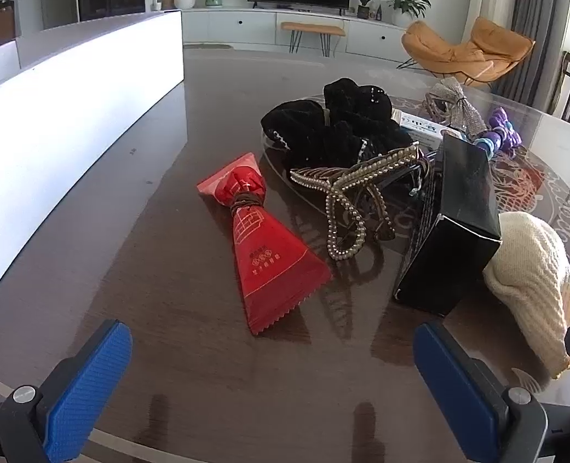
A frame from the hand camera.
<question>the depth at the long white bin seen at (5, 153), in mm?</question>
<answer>146 mm.</answer>
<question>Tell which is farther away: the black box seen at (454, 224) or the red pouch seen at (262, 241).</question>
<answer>The red pouch.</answer>
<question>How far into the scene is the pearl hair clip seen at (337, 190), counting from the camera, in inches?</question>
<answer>7.1 in.</answer>
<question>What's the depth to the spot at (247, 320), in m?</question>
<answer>0.162 m.</answer>
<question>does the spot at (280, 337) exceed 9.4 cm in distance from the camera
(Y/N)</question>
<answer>Y.</answer>
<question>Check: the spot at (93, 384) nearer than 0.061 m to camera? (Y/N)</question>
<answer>N.</answer>
